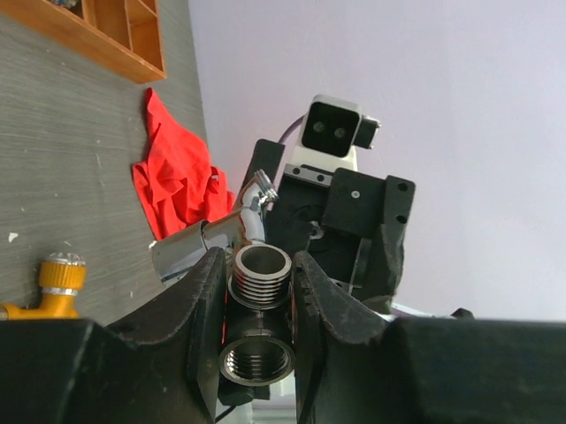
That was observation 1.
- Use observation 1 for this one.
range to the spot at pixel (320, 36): 77.4 cm.
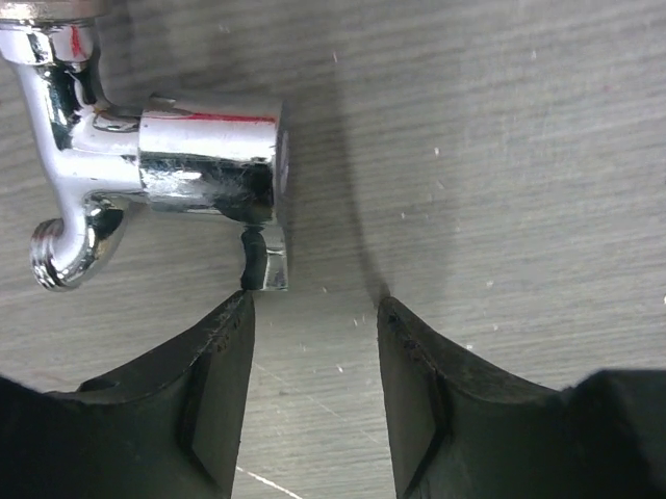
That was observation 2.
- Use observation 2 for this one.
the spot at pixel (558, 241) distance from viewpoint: 14.0 cm.
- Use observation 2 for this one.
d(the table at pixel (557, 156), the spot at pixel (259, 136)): 8.5 cm.
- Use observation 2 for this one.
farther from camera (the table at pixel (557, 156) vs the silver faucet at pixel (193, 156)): The table.
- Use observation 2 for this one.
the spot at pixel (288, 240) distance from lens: 13.9 cm.
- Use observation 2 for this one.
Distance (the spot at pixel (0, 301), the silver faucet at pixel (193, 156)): 10.8 cm.
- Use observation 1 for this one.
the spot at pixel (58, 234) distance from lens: 36.6 cm.
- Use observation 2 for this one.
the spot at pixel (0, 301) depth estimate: 15.0 cm.
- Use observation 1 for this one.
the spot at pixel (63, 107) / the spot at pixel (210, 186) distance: 32.3 cm.
